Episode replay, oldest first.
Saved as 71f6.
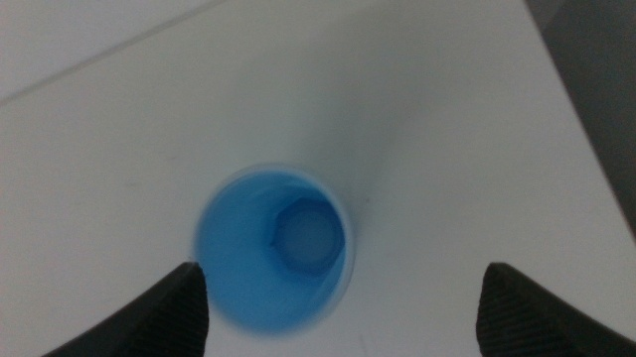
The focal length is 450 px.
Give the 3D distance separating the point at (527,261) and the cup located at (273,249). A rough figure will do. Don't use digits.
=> thirteen centimetres
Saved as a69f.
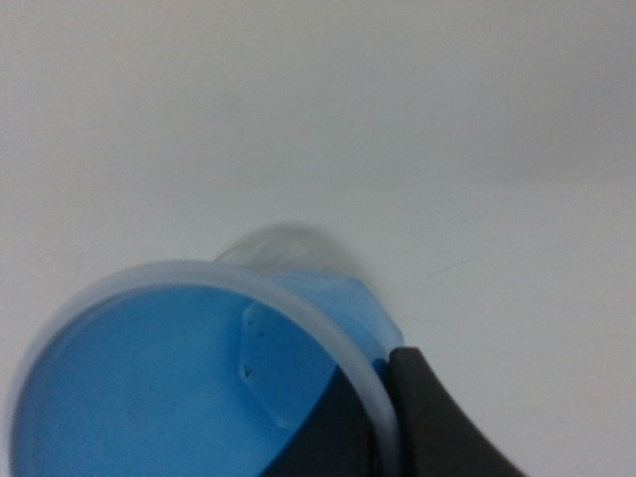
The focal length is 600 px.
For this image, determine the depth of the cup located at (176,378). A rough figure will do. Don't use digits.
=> nineteen centimetres
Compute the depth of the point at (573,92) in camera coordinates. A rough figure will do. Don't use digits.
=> twenty-four centimetres
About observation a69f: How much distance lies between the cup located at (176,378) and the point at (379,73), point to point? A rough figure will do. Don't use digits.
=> fifteen centimetres
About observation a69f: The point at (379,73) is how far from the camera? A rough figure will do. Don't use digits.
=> twenty-six centimetres
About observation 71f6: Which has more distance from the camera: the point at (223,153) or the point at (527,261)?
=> the point at (223,153)
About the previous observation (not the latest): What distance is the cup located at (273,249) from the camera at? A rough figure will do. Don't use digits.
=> twenty-six centimetres
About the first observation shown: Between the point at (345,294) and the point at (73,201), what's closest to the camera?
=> the point at (345,294)
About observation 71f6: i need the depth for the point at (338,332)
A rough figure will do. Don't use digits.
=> twenty-five centimetres
